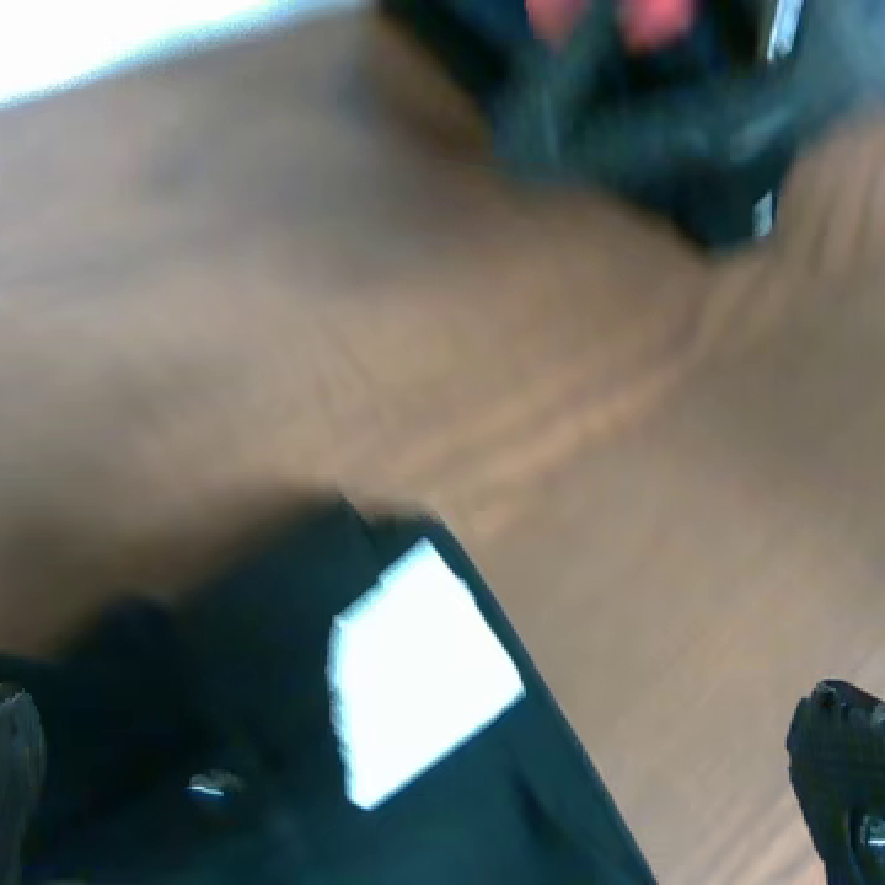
Relative to the end effector, the black fabric at 183,696 falls on the left.
The distance from the camera to the black fabric at 183,696 is 21.8 centimetres.
